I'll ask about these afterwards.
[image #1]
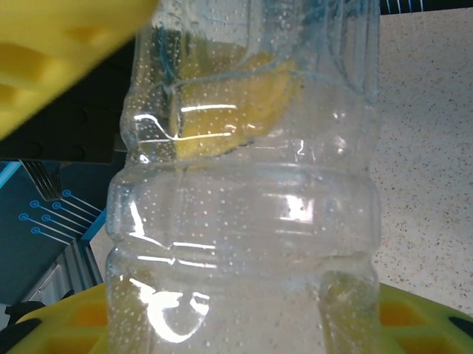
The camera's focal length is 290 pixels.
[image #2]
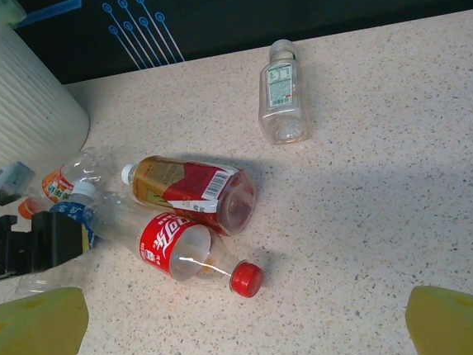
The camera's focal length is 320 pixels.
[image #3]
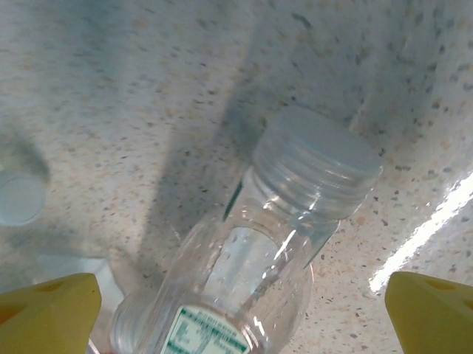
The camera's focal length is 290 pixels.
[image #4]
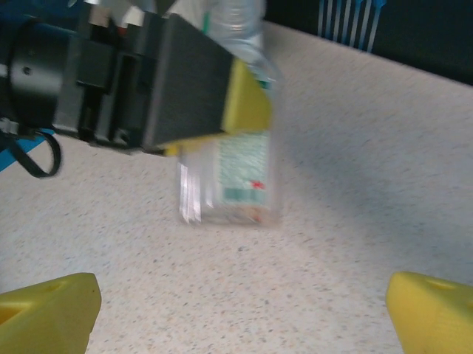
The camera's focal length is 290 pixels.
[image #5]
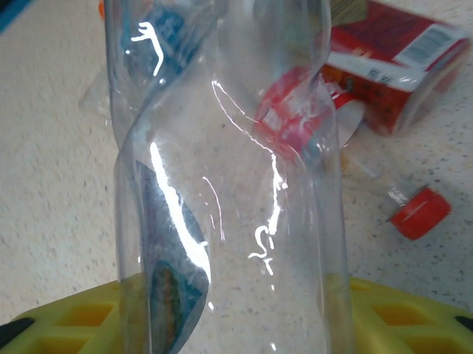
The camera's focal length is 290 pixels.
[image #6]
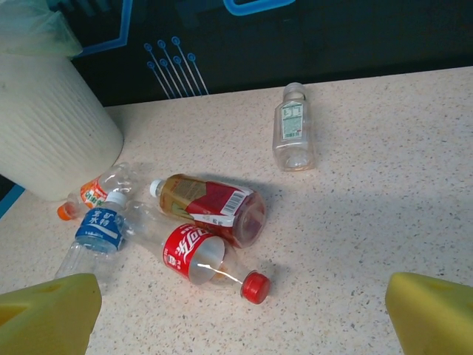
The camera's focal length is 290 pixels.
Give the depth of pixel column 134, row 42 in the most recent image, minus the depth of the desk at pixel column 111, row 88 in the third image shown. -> 46.5 cm.
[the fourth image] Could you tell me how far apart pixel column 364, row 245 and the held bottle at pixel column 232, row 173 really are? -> About 25.2 cm.
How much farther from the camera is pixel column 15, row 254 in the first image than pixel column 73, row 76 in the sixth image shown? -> 13.8 cm.
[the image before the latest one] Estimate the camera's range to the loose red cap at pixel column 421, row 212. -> About 15.5 cm.
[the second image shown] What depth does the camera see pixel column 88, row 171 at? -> About 46.7 cm.
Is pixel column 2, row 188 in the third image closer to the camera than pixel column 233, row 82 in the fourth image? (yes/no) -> No.
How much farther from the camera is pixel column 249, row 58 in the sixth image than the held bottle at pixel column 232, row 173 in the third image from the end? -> 40.7 cm.
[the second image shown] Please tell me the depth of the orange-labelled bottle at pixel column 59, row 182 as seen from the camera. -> About 46.1 cm.
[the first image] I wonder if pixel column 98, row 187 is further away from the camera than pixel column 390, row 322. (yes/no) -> Yes.
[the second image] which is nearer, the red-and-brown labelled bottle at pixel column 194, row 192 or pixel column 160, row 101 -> The red-and-brown labelled bottle at pixel column 194, row 192.
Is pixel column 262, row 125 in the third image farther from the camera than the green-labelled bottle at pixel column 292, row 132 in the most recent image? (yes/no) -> No.
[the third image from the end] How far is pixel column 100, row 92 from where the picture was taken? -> About 12.9 cm.
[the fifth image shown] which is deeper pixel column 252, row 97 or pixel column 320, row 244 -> Pixel column 252, row 97.
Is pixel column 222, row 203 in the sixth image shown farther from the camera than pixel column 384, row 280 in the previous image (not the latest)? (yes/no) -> Yes.
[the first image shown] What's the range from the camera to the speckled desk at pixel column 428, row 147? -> About 33.6 cm.
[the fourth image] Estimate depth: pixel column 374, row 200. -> About 36.9 cm.
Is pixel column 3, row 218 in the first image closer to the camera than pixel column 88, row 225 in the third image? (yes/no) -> No.
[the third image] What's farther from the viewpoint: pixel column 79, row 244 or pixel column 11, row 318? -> Pixel column 79, row 244.
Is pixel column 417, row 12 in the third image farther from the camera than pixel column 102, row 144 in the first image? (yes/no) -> No.
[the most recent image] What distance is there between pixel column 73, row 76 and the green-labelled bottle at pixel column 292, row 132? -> About 40.9 cm.
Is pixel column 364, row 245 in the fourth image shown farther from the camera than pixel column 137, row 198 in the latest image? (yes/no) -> No.
